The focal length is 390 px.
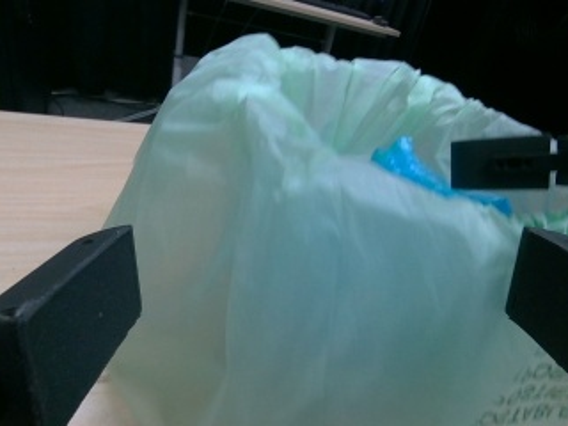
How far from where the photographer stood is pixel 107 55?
82.35 inches

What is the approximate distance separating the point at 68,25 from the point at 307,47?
4.095 ft

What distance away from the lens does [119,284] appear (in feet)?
0.275

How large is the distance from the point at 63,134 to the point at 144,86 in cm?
203.4

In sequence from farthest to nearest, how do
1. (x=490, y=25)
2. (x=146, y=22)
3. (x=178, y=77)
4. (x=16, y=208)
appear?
1. (x=146, y=22)
2. (x=178, y=77)
3. (x=490, y=25)
4. (x=16, y=208)

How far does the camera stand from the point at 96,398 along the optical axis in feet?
0.632

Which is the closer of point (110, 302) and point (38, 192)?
point (110, 302)

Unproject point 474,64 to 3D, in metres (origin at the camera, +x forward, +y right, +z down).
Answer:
(1.508, 0.757, -0.588)

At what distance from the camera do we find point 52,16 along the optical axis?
187.9 centimetres

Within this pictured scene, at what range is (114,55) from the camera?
2102mm

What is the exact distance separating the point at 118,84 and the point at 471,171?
2.376 metres

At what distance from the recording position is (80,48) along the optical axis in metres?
2.005

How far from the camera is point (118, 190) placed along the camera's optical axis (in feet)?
1.129

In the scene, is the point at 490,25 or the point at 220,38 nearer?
the point at 490,25

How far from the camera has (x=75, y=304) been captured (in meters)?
0.067

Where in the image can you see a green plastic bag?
[295,267]

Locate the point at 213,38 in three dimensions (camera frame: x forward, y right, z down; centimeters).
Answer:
(206.1, -37.4, -93.6)

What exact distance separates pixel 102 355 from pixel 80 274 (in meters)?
0.019
